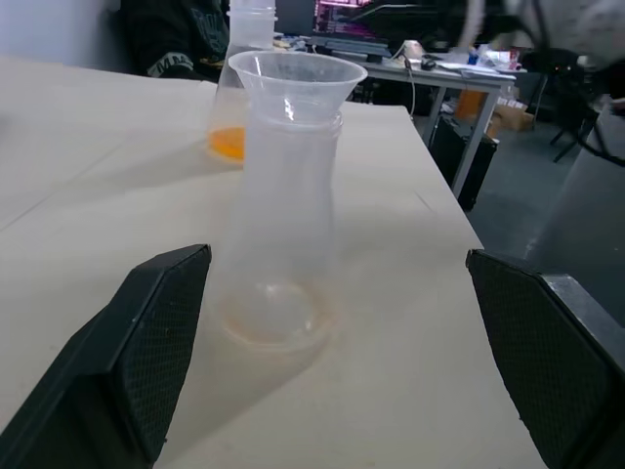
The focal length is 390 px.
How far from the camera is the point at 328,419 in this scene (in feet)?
0.58

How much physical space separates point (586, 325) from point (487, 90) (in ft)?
4.75

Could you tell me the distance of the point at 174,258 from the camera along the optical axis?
84 millimetres

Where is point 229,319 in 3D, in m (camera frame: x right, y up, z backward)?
(-0.050, -0.048, -0.221)

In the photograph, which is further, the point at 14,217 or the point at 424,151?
the point at 424,151

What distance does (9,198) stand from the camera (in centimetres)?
30.6

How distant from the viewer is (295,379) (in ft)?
0.64

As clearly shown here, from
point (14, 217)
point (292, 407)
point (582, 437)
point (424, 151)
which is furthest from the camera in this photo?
point (424, 151)

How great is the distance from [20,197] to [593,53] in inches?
18.98

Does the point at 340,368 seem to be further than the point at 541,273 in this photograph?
Yes

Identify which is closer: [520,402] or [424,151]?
[520,402]

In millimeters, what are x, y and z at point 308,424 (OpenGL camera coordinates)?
(-4, -86, -174)

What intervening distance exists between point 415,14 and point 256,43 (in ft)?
0.48

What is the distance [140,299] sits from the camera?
0.07 meters

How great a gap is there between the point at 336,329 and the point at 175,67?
108.7cm

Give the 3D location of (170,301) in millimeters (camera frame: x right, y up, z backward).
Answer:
(-28, -12, -73)

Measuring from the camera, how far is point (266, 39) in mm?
357

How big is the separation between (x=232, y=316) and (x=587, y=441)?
0.616 ft

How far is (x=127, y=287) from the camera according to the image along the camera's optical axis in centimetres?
7.0

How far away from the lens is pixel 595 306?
0.07 meters

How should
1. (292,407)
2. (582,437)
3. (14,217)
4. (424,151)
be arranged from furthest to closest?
(424,151) → (14,217) → (292,407) → (582,437)

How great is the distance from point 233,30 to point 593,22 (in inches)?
11.96

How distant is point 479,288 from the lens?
98mm
